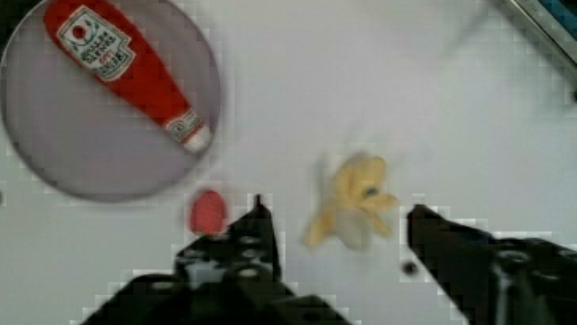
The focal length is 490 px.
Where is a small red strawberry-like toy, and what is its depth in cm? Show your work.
Location: (208, 211)
Edges: (191, 212), (225, 212)
Span in pixels = 225 - 191 = 34 px
Physical span ≈ 4.0 cm
Depth = focal length · physical span / span in pixels = 490 · 4.0 / 34 = 57.6 cm
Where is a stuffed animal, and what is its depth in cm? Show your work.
Location: (354, 203)
Edges: (344, 241), (384, 160)
Span in pixels = √((384 - 344)² + (241 - 160)²) = 90 px
Physical span ≈ 10.6 cm
Depth = focal length · physical span / span in pixels = 490 · 10.6 / 90 = 57.7 cm
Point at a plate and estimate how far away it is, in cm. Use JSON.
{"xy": [64, 143], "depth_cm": 56.3}
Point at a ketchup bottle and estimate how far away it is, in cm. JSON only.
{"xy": [127, 64], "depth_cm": 52.3}
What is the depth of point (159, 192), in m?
0.57
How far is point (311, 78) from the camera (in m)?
0.58
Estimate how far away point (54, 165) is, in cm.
56.0
